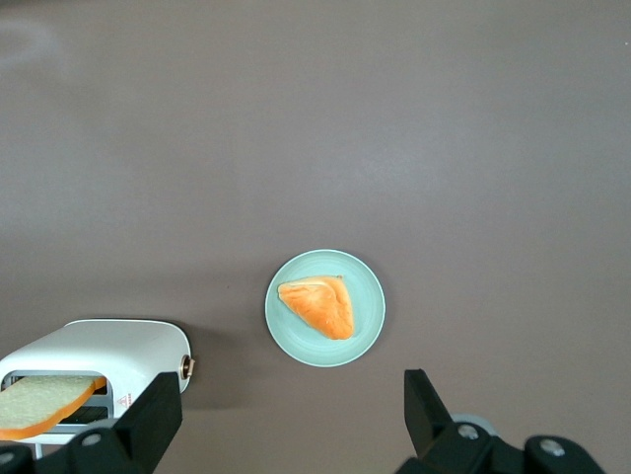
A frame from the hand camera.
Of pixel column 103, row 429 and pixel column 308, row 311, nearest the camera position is pixel column 103, row 429.
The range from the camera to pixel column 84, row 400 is 495mm.
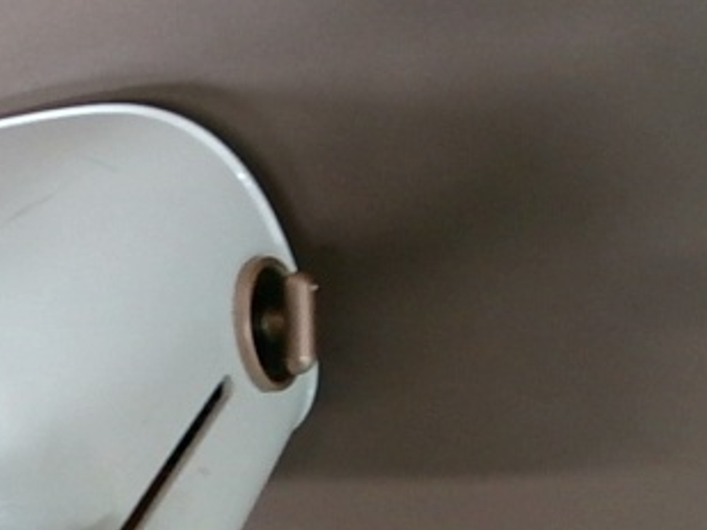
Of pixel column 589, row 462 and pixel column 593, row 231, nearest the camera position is pixel column 593, row 231.
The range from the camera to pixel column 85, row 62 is 277mm.
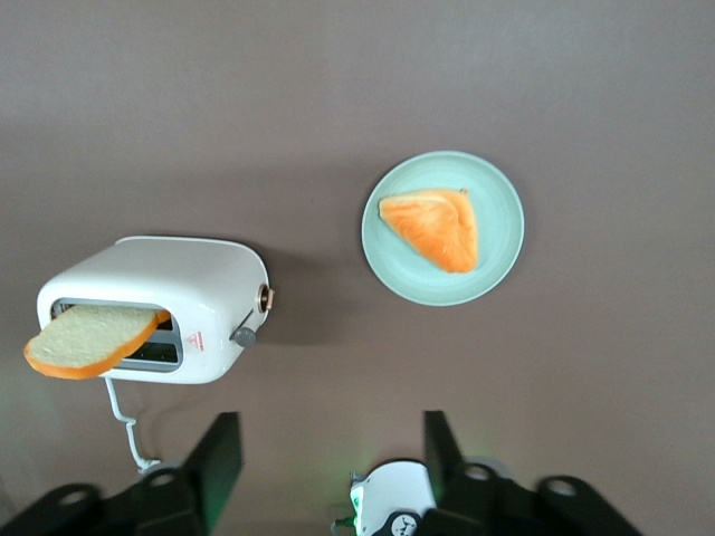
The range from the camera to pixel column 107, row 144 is 566mm.
